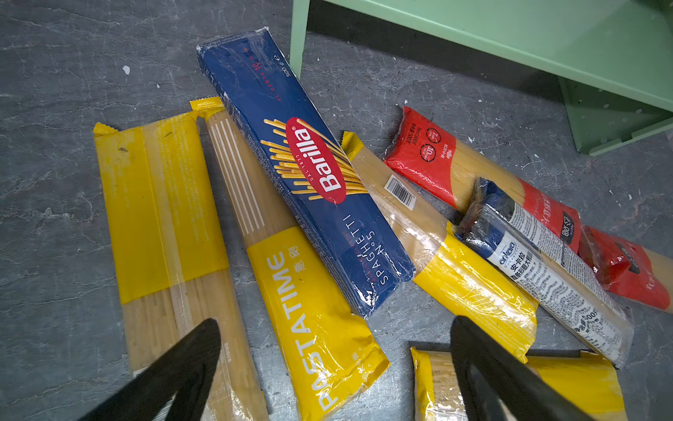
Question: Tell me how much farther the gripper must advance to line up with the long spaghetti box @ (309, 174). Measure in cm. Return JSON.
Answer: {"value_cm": 13.6}

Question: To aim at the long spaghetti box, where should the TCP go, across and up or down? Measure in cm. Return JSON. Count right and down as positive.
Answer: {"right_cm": -2.2, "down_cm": -1.2}

